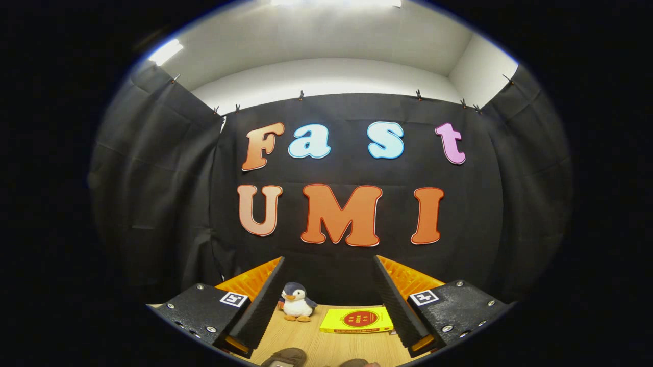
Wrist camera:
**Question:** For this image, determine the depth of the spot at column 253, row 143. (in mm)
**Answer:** about 1008 mm

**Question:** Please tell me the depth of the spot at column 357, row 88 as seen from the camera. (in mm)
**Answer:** about 1018 mm

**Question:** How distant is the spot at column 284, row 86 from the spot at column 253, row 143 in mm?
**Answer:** about 660 mm

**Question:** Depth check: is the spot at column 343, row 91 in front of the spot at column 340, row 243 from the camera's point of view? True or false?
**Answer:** false

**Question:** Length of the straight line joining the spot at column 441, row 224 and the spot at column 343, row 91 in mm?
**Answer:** about 1182 mm

